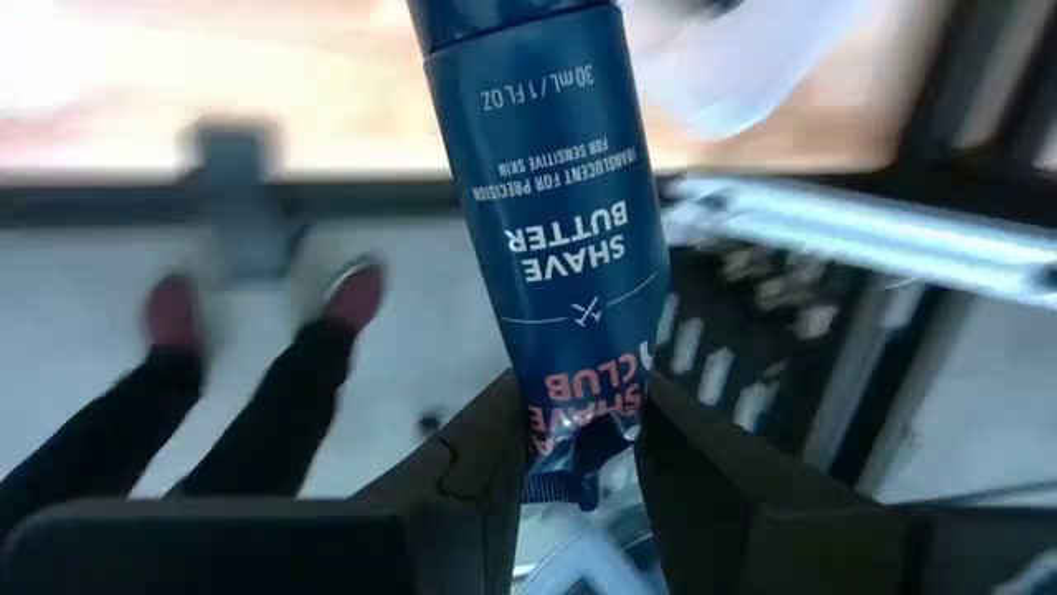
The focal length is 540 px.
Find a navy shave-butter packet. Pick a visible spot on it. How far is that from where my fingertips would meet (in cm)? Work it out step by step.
Where the fingertips would meet: at (579, 391), depth: about 10.9 cm
Navy shave-butter packet: at (545, 215), depth: about 7.7 cm
Forward = object depth - fingertip depth = 7.7 - 10.9 = -3.2 cm
Right of the fingertips: about -0.8 cm
Down from the fingertips: about -3.1 cm
Total distance = sqrt(forward^2 + right^2 + down^2) = sqrt((-3.2)^2 + (-0.8)^2 + (-3.1)^2) = 4.5 cm
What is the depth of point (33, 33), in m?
0.161
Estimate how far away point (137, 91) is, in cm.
17.3
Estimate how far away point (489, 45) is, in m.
0.070
